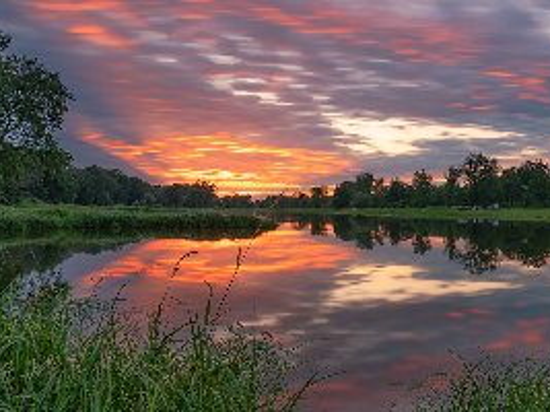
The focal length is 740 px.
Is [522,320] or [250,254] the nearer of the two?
[522,320]

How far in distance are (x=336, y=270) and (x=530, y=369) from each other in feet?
60.7

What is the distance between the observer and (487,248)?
40.4 m

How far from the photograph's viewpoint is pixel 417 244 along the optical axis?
46.4 m

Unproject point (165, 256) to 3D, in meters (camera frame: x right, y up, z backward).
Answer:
(-4.68, -2.21, -33.39)

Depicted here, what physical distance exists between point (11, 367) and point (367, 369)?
5989 mm

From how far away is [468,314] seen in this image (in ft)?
56.1

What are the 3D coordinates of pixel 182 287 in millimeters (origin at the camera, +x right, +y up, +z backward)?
(-2650, -2378, -22248)

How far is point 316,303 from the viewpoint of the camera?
1908 cm

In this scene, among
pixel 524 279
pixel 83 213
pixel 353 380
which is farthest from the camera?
pixel 83 213

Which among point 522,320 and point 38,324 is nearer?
point 38,324

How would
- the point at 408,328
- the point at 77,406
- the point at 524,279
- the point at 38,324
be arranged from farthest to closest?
the point at 524,279 > the point at 408,328 > the point at 38,324 > the point at 77,406

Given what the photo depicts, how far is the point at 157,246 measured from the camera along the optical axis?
132 feet

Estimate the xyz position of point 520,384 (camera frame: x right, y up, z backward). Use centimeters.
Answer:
(315, -230, -926)

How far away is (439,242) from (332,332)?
34.8 meters

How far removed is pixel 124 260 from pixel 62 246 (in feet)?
33.4

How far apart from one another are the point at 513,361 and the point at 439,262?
2044 centimetres

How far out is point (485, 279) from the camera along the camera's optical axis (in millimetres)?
24627

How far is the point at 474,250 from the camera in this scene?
1539 inches

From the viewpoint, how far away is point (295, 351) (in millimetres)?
12951

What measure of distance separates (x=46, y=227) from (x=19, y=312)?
49.1 metres

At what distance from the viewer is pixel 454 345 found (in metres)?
13.5
